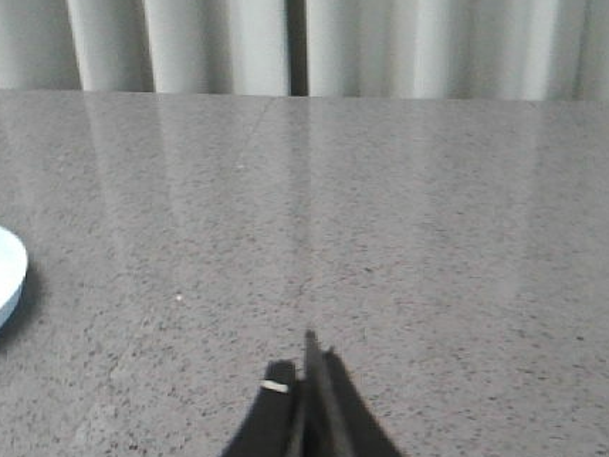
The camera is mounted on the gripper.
Operator: Is pixel (x=595, y=108) less than 42 cm away from where the picture was taken? (yes/no)
Robot: No
Operator: Is pixel (x=452, y=259) less than 20 cm away from where the picture was taken? (yes/no)
Robot: No
Operator: Is pixel (x=440, y=444) less than 46 cm away from where the picture was taken? (yes/no)
Robot: Yes
Operator: Is pixel (x=281, y=408) less than 4.7 cm away from where the picture was taken? (yes/no)
Robot: No
